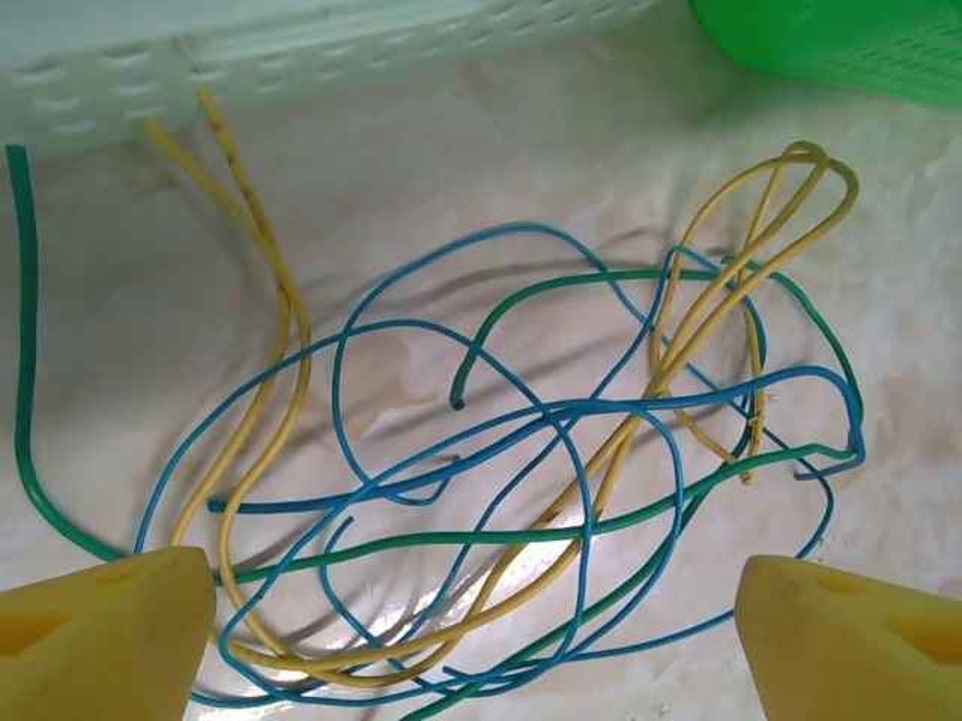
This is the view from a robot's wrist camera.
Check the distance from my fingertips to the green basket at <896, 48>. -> It's 8.0 in.
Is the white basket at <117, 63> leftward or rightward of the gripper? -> Pretty sure it's left.
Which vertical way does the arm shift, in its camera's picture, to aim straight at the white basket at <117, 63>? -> Nudge it up.
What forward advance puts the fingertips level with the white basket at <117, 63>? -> Estimated 1.9 in.
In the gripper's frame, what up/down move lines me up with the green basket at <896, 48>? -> You'd move 3.2 in up.
